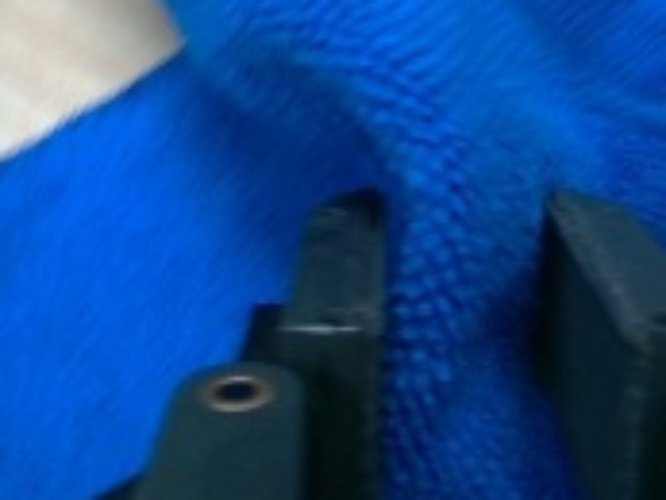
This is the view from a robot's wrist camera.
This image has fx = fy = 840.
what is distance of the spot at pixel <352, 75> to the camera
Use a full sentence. The camera sees the spot at pixel <352, 75> at a depth of 9.7 centimetres.
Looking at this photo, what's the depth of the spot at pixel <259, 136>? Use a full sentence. The distance between the lens and the spot at pixel <259, 136> is 12.9 centimetres.
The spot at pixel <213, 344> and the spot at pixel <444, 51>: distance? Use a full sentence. The 3D distance between the spot at pixel <213, 344> and the spot at pixel <444, 51> comes to 4.7 centimetres.
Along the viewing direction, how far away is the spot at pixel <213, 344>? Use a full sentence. Measured from the camera, the spot at pixel <213, 344> is 10.8 centimetres away.
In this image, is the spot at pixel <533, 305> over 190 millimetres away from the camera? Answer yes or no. no
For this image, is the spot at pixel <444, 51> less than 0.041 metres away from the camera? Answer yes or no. no
